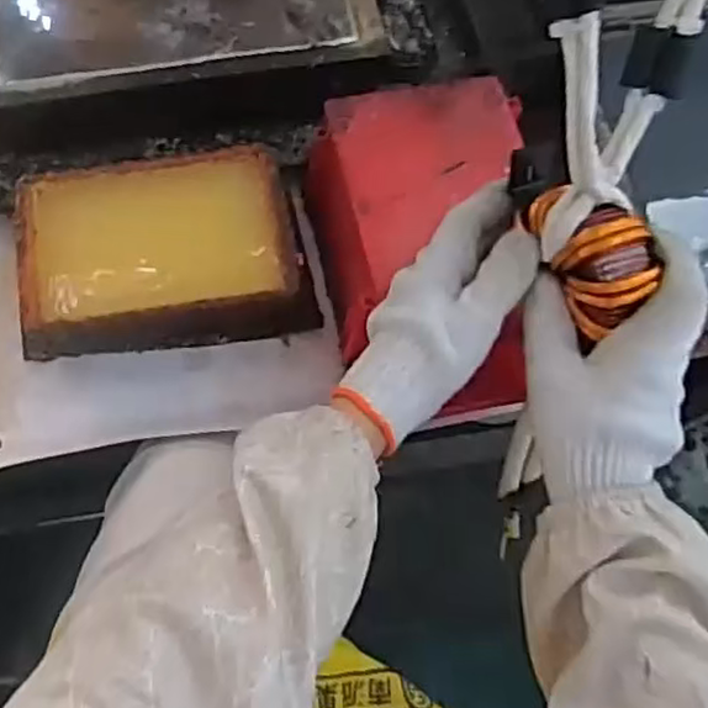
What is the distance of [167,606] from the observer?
1.205 ft

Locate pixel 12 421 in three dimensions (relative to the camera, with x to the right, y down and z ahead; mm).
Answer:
(-255, 49, 584)

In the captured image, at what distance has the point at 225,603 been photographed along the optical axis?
375 mm

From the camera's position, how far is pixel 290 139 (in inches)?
27.41

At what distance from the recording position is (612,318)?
1.457 ft

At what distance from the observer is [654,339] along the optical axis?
43.8cm

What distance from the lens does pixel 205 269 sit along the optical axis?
1.890ft

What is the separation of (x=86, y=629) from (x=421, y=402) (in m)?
0.206

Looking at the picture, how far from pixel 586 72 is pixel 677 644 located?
269 mm

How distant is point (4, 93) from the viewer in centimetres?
58.6

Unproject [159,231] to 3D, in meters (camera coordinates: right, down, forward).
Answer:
(-0.146, -0.092, 0.586)

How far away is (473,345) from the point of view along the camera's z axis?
45.5cm

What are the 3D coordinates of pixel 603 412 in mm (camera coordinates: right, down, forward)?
(121, 26, 439)

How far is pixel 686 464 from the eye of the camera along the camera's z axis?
1.530 metres

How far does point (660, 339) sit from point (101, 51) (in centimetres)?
45.8
